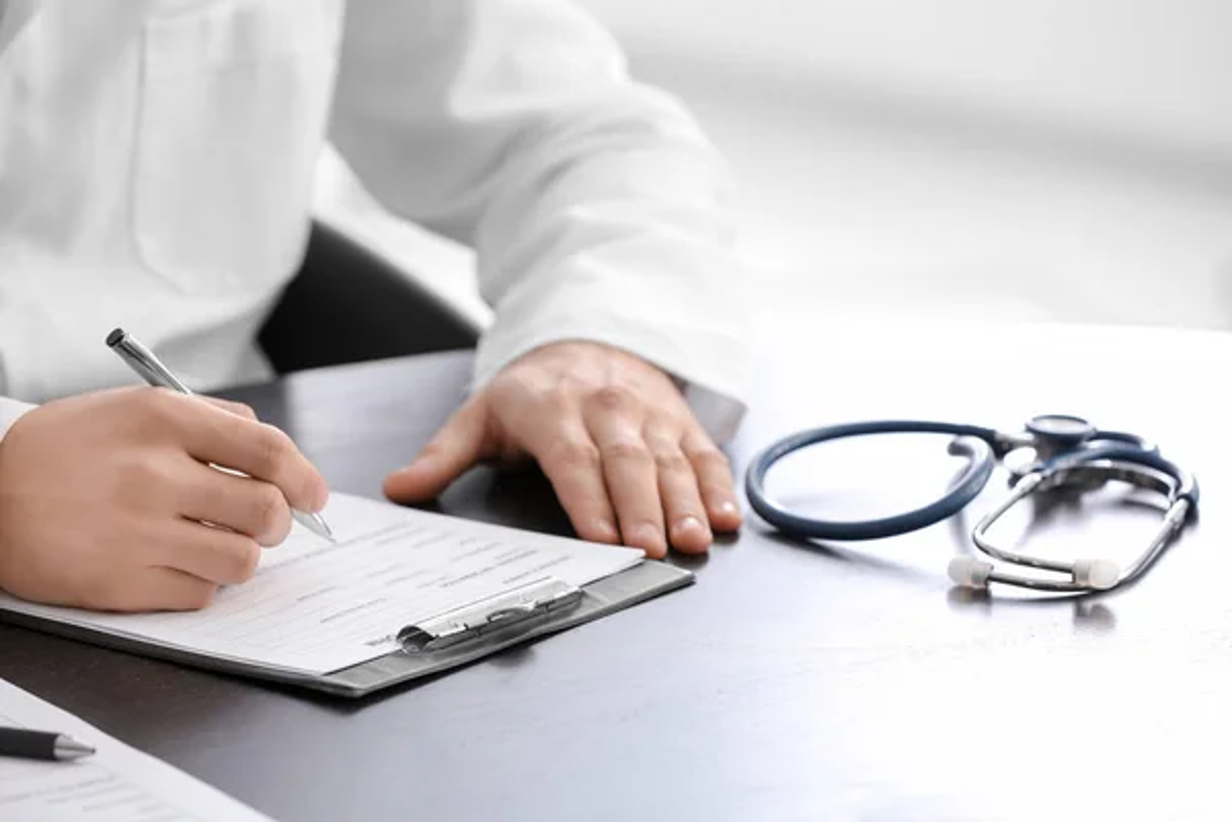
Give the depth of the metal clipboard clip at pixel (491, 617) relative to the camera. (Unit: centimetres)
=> 112.0 centimetres
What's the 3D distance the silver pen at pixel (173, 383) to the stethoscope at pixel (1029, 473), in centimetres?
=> 40.9 centimetres
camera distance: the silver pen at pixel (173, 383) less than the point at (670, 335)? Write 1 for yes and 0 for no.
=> 1
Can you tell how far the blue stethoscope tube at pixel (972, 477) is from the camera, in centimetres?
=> 124.8 centimetres
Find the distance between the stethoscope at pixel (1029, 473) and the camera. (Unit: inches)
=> 50.0 inches
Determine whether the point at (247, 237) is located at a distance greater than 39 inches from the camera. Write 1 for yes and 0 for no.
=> 1
